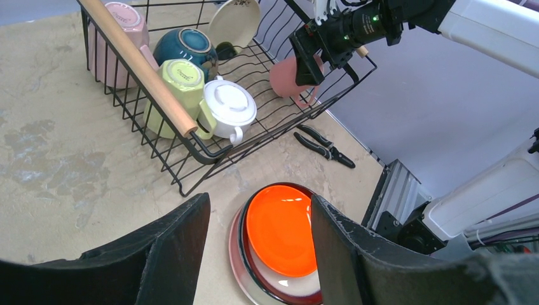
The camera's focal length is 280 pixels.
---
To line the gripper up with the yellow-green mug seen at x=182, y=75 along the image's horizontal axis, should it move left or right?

Left.

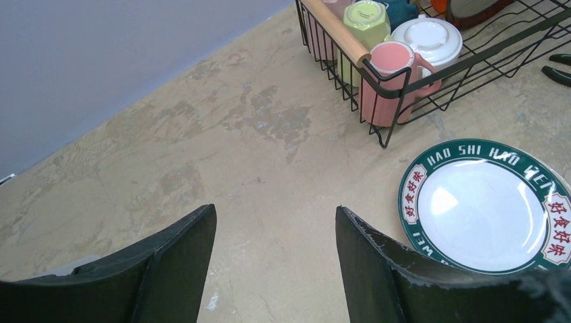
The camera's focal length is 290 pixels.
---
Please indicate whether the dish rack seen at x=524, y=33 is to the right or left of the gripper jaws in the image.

Right.

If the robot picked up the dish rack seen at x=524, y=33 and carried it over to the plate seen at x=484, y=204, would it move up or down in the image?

Down.

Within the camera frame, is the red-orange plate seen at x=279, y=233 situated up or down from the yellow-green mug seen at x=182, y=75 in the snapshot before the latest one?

Down.

